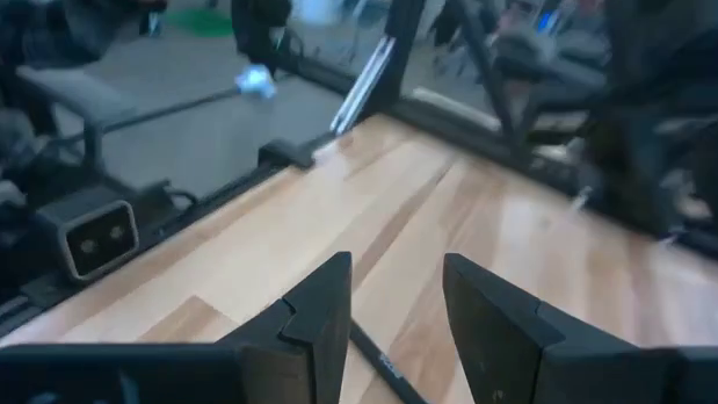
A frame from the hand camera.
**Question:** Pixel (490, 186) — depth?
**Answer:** It's about 48 centimeters away.

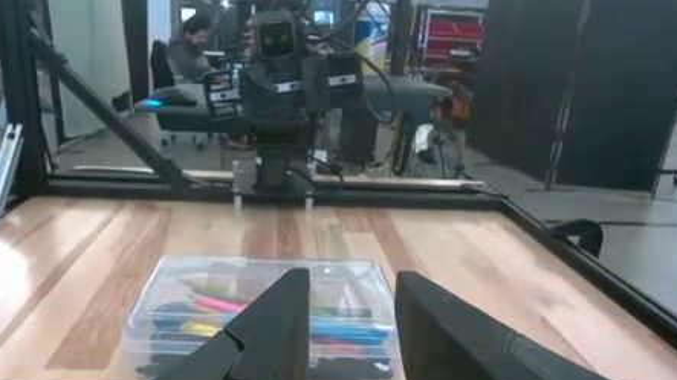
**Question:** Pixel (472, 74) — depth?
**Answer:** It's about 486 centimeters away.

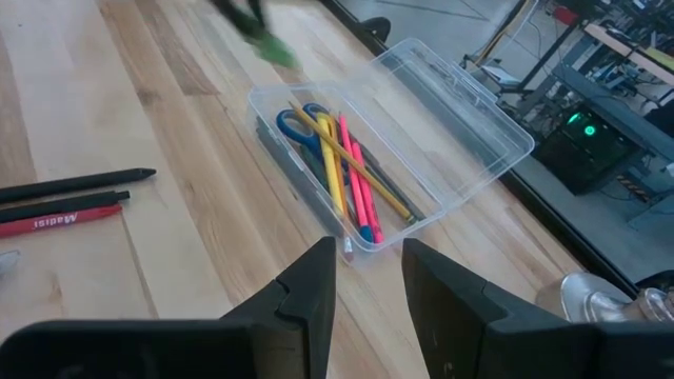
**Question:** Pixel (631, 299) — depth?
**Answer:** It's about 36 centimeters away.

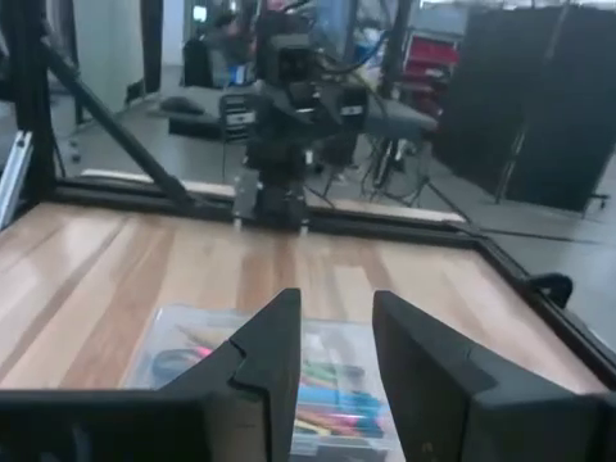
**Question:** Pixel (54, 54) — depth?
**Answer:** It's about 56 centimeters away.

